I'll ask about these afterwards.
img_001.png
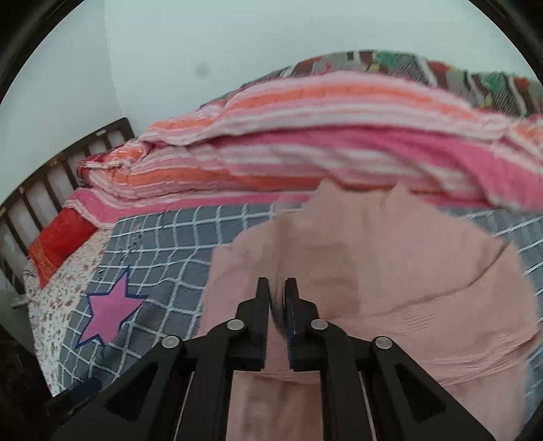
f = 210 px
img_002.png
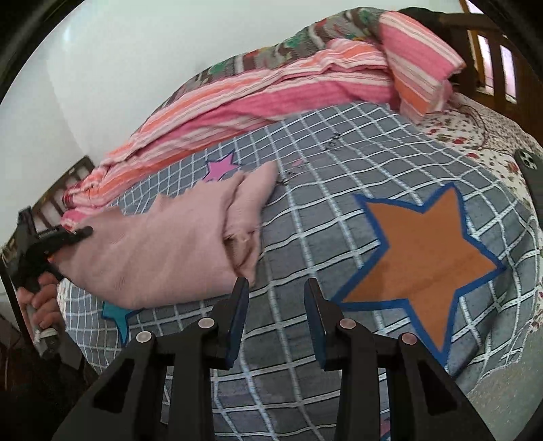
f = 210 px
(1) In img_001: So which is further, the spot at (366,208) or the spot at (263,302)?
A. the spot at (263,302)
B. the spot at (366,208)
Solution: B
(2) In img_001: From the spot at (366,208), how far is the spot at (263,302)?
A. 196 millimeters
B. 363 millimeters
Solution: A
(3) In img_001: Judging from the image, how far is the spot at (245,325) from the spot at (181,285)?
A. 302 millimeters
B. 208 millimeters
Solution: B
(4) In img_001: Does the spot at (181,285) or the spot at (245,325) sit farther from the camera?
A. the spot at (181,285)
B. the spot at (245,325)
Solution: A
